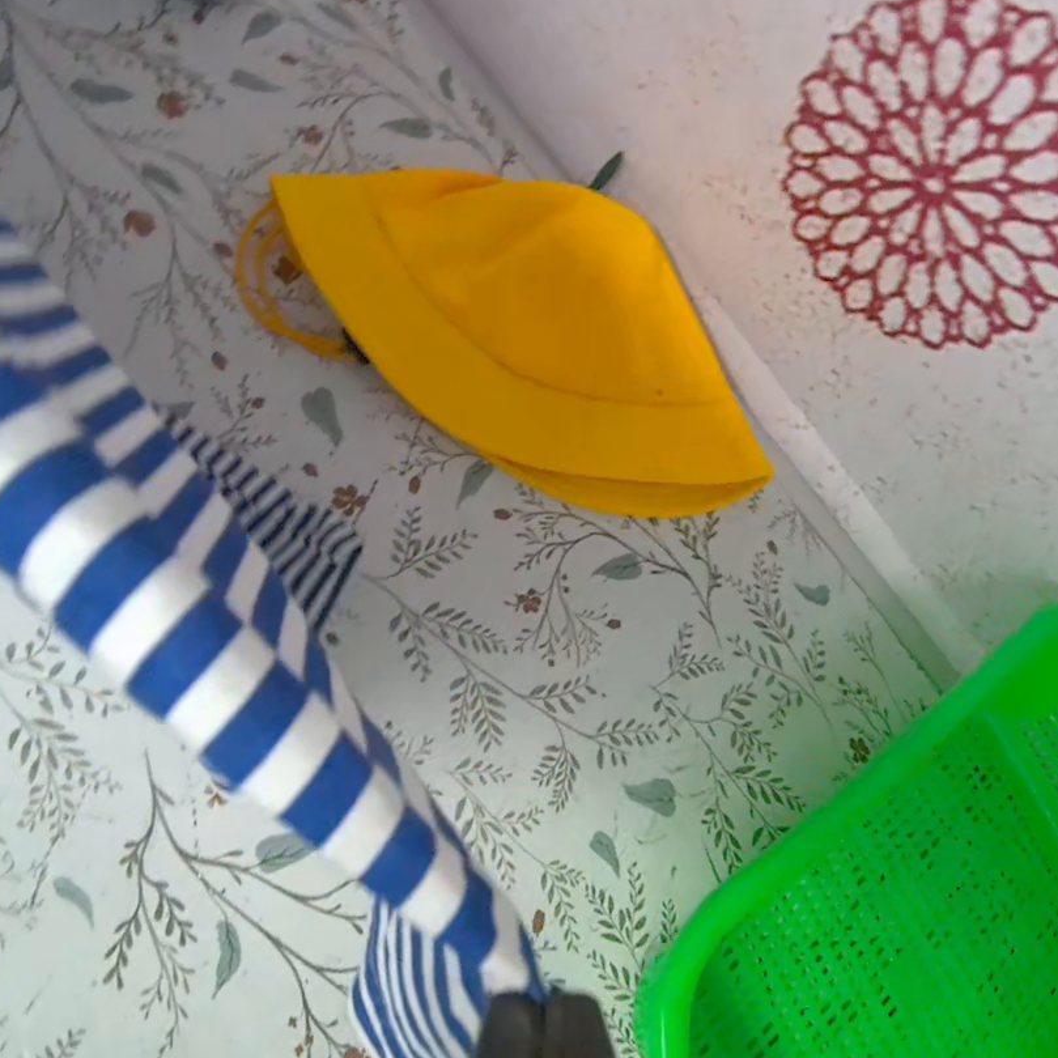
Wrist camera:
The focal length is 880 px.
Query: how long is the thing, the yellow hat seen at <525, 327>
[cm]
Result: 26.8 cm
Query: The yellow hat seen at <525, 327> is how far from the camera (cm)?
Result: 50.5 cm
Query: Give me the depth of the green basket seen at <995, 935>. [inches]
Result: 20.6 in
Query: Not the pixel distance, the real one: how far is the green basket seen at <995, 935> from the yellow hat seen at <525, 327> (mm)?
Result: 436 mm
